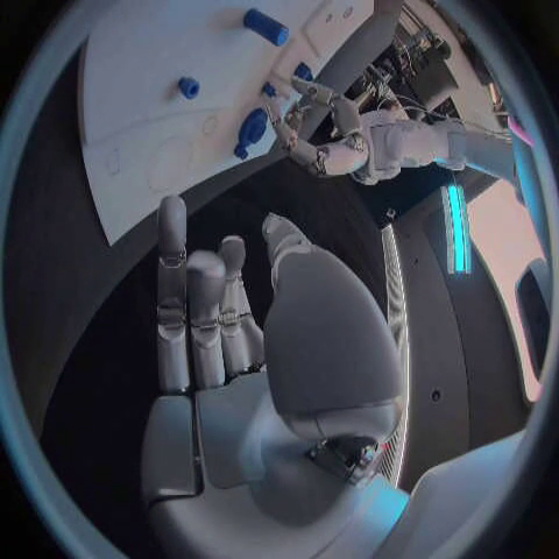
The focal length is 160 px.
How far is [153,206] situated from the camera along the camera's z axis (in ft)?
0.53

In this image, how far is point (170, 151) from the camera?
12.9 centimetres

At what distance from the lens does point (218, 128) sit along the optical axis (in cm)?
16.6

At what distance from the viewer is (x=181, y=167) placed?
0.532 ft

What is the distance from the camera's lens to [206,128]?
15.0 cm

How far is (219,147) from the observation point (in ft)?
0.66

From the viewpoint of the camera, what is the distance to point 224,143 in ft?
0.67
